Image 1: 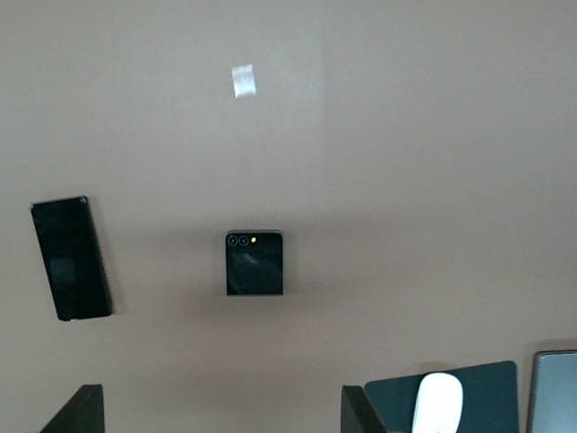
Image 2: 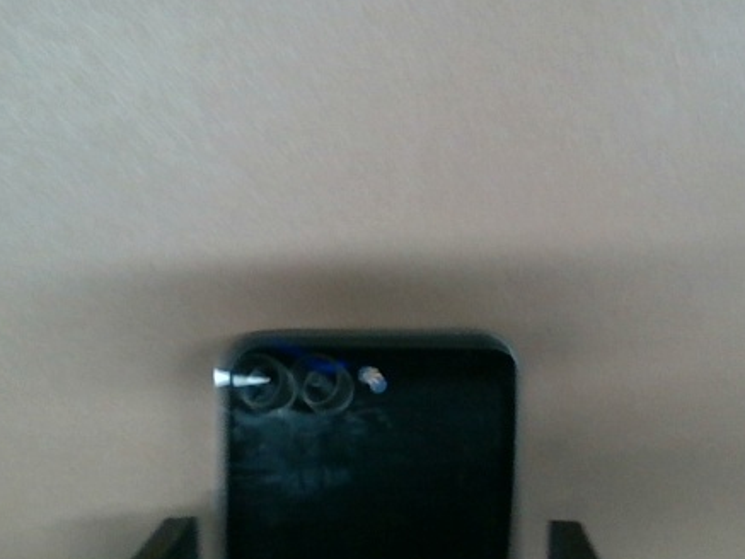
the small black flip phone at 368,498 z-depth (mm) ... 153
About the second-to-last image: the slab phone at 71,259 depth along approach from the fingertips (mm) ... 345
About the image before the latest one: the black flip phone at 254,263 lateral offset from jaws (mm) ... right: 17
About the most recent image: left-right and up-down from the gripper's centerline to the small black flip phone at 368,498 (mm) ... left: 0 / up: 15
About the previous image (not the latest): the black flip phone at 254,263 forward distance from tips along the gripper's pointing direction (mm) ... 341
